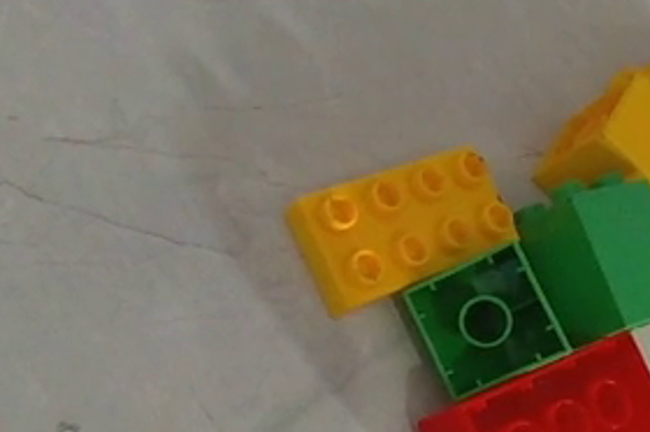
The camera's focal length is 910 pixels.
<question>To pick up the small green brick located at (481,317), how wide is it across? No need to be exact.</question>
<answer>Roughly 3 cm.</answer>
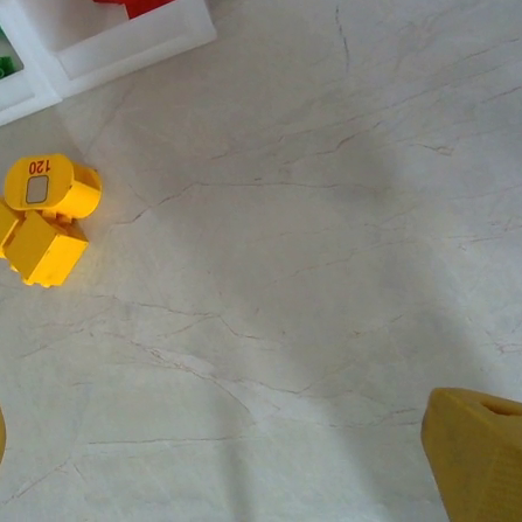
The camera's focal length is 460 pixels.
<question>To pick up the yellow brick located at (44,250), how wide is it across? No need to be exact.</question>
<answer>Roughly 4 cm.</answer>
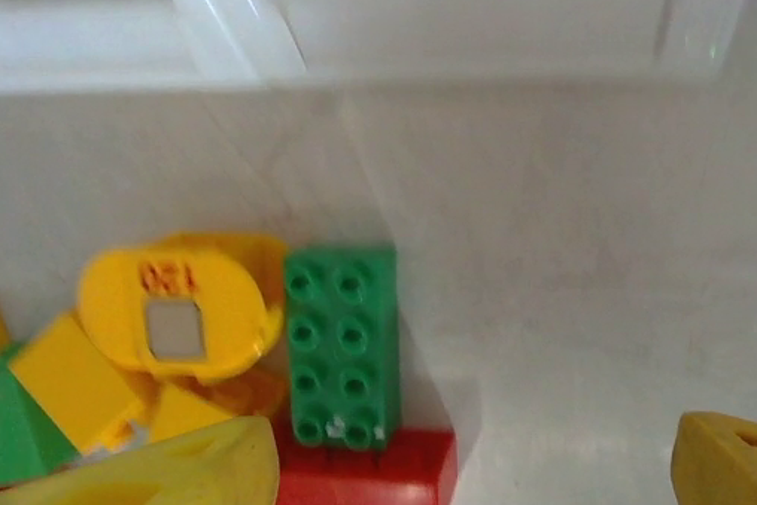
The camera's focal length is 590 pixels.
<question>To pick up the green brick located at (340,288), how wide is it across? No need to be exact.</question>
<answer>Roughly 3 cm.</answer>
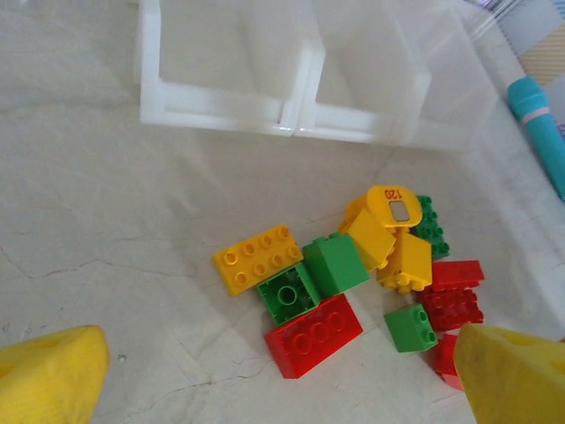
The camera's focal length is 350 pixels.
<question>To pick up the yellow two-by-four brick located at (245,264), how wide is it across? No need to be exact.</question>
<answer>Roughly 3 cm.</answer>
